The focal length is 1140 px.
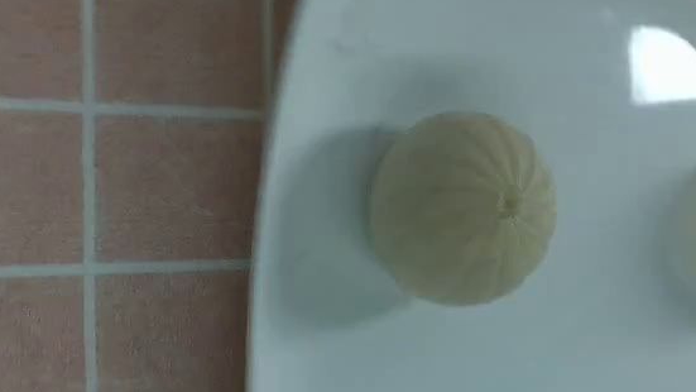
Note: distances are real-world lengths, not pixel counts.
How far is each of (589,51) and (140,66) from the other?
0.460 ft

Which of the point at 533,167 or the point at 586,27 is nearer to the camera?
the point at 533,167

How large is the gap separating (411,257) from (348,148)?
0.037 metres

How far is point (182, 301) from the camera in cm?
29.4

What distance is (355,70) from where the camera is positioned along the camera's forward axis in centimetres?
31.2

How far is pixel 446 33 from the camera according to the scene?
32.7 centimetres

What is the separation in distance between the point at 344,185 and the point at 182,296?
5.4cm

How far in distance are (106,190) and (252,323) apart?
4.9 cm

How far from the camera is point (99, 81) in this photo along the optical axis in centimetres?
28.4

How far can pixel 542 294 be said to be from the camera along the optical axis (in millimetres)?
344

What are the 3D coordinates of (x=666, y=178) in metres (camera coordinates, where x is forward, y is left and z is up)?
(0.369, -0.102, 0.005)

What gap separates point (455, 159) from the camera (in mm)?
290

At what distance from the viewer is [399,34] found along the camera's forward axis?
1.047 feet

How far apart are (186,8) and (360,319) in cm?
9.5

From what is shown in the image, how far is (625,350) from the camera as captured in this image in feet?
1.182

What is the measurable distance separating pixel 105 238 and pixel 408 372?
0.311 feet

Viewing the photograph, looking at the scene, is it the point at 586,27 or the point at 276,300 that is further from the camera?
the point at 586,27

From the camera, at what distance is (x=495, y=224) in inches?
11.33

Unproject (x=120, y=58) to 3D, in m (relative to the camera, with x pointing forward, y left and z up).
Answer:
(0.287, 0.056, 0.034)

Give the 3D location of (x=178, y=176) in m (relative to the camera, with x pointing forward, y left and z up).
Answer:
(0.294, 0.043, 0.005)
